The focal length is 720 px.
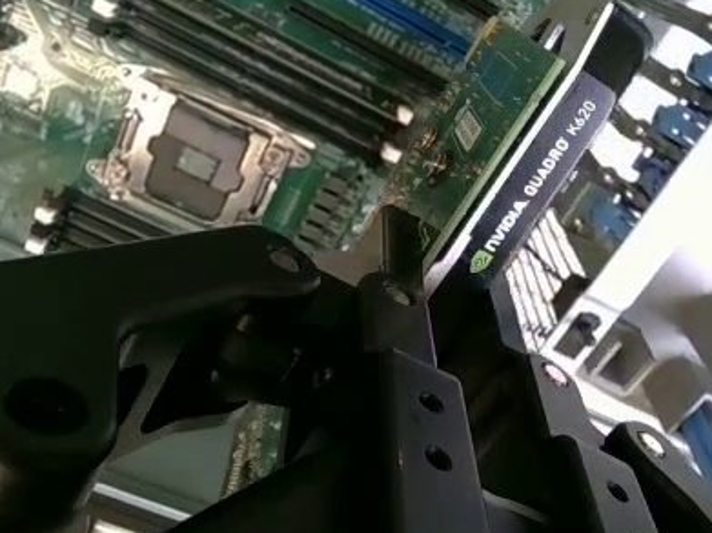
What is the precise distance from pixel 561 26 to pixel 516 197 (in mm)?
32

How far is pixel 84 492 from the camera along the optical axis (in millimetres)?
69

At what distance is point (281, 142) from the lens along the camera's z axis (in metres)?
0.375

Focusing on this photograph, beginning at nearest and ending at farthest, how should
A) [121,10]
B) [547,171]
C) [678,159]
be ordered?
[547,171], [678,159], [121,10]

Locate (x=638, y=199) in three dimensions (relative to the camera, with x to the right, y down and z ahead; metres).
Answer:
(0.100, -0.024, 0.249)

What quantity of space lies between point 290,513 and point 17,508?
2.6 cm

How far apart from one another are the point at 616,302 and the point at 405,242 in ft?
0.445

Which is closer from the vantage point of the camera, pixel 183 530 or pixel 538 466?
pixel 183 530

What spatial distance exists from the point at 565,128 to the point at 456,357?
1.80 inches

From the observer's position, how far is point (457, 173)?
135 millimetres

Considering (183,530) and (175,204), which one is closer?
(183,530)

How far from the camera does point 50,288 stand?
82mm

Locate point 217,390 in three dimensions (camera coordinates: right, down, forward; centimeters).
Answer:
(-2.0, 1.8, 10.3)

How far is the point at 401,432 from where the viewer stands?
8.1 cm

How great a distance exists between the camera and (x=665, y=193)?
22.5 centimetres

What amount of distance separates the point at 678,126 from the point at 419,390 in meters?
0.192

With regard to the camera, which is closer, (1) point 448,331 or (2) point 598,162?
(1) point 448,331

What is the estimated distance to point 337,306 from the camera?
11.5 cm

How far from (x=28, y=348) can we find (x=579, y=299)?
0.204 m

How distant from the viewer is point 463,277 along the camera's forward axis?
0.131 meters

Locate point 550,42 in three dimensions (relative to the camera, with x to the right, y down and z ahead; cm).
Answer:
(3.5, -4.1, 13.0)

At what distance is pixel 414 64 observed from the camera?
1.158 ft

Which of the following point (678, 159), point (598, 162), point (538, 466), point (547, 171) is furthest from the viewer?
point (598, 162)
